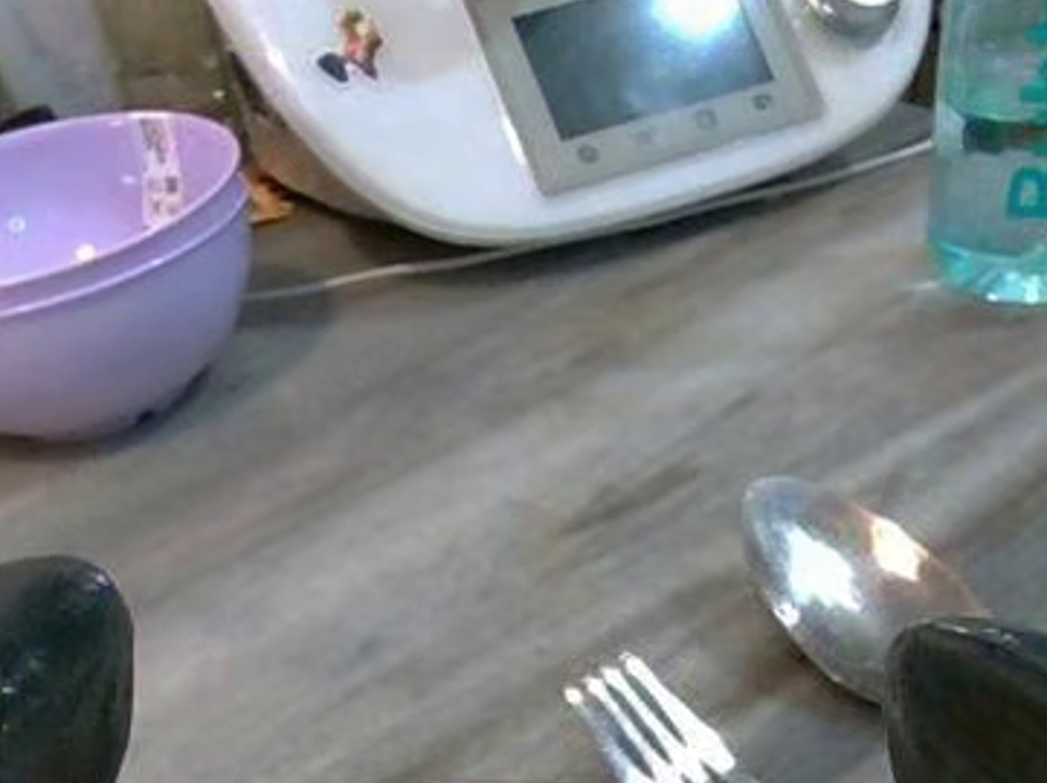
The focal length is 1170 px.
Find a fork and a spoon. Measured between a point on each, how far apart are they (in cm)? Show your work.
Fork: at (668, 758), depth ≈ 23.6 cm
Spoon: at (842, 575), depth ≈ 24.0 cm
Gap in the image plane ≈ 5.2 cm
Depth gap = 24.0 − 23.6 = 0.4 cm
Distance = √(gap in the image plane² + depth gap²) = √(5.2² + 0.4²) = 5.2 cm
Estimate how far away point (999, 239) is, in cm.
36.0
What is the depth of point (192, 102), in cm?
60.9
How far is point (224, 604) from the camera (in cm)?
31.5
